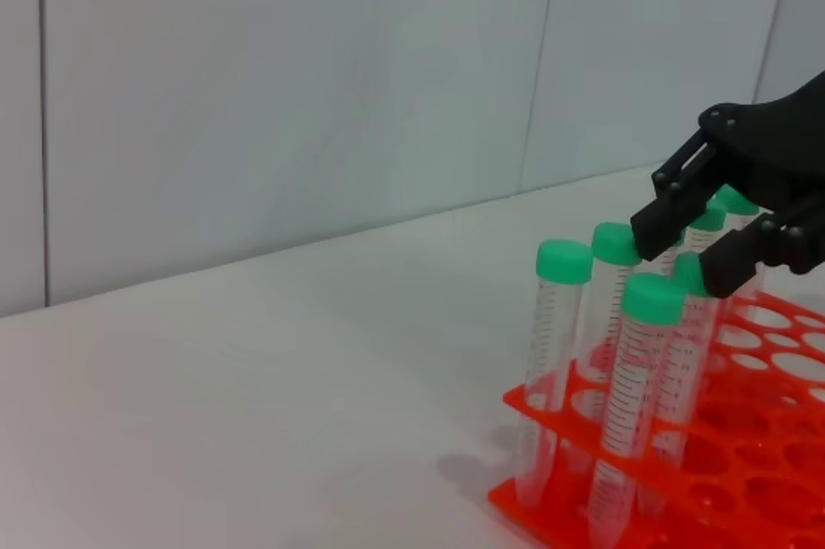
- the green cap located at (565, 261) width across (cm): 2
